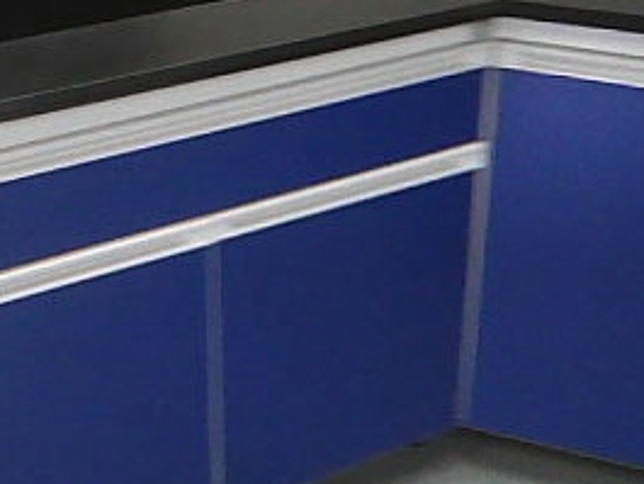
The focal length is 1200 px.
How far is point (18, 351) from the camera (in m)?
1.333
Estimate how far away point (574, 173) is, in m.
1.516
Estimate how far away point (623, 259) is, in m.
1.566
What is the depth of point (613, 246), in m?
1.565
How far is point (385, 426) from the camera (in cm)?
167.7
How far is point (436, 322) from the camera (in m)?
1.636
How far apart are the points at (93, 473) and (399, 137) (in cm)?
55.6
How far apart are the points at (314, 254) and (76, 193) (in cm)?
34.4
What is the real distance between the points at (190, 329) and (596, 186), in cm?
54.4
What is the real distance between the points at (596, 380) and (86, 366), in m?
0.718
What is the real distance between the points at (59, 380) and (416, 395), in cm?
55.8
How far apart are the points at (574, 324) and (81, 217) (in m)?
0.723
